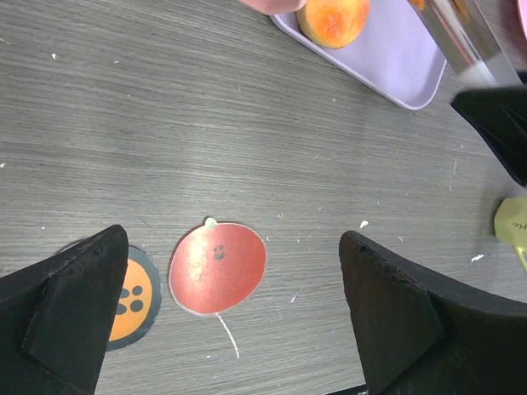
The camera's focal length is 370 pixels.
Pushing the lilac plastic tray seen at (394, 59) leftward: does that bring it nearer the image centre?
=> yes
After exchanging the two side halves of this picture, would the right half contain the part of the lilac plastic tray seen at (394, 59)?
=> no
